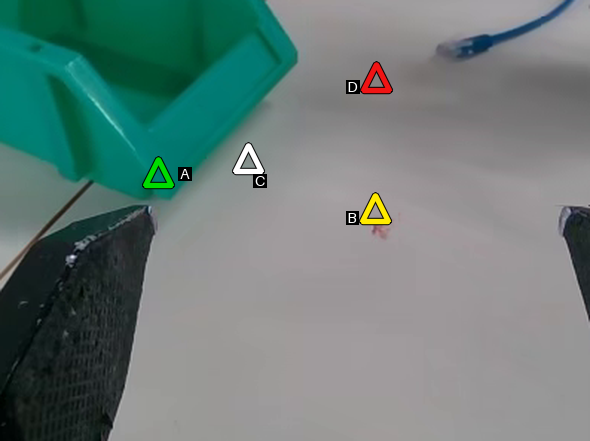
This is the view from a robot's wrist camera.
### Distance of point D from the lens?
13.0 in

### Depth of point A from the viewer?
9.3 in

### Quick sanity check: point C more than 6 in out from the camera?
yes

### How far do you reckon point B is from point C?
2.7 in

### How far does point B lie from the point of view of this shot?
10.6 in

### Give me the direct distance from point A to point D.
6.0 in

